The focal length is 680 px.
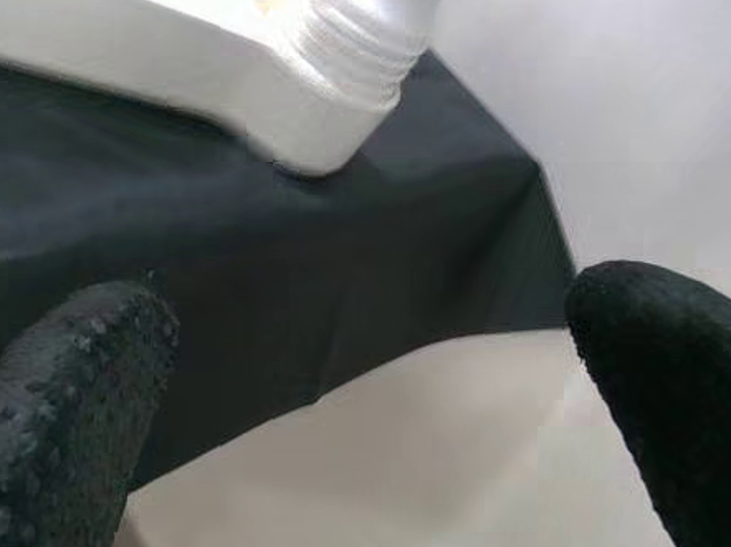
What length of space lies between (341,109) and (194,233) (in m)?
0.08

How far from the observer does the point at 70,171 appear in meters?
0.22

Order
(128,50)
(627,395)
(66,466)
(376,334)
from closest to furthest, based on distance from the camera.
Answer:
1. (66,466)
2. (627,395)
3. (128,50)
4. (376,334)

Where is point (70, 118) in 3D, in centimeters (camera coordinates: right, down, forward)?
(-10.8, -5.7, 23.9)

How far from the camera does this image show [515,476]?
50.9cm

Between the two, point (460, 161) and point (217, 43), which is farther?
point (460, 161)

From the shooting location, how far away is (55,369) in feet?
0.22

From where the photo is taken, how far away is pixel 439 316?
426mm

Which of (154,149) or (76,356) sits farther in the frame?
(154,149)

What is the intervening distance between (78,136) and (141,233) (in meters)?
0.04

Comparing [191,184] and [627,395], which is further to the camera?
[191,184]

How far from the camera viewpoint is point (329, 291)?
322 millimetres

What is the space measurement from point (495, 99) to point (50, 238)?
13.97 inches

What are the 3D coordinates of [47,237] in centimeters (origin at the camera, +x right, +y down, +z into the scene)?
(-9.9, -1.1, 20.4)

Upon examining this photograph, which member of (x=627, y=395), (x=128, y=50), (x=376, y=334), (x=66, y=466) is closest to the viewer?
(x=66, y=466)

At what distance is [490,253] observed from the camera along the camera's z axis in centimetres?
44.2

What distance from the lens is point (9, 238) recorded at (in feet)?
0.65

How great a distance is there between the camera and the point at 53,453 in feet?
0.21

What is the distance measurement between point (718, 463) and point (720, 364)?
0.01 m

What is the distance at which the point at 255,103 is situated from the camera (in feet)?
0.89

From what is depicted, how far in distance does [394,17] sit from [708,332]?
21.2 centimetres

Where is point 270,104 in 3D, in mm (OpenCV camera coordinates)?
(-39, -68, 269)

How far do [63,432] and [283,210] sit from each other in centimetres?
22.2
